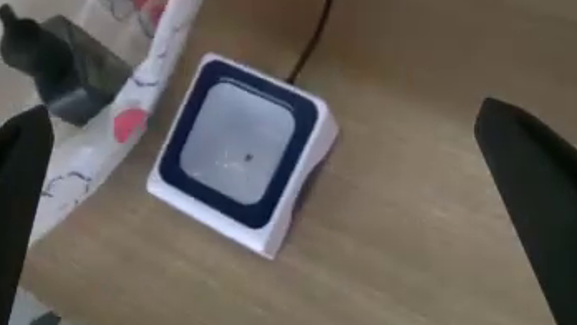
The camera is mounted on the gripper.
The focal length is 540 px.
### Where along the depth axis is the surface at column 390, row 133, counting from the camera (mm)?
It's 384 millimetres away.

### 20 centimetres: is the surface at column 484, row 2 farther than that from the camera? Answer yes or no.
Yes.

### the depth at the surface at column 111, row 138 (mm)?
Depth: 348 millimetres.

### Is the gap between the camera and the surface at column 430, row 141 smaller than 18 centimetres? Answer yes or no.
No.

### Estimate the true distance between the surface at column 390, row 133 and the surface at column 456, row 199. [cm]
It comes to 6.1 centimetres.

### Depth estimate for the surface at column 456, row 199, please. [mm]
It's roughly 368 millimetres from the lens.

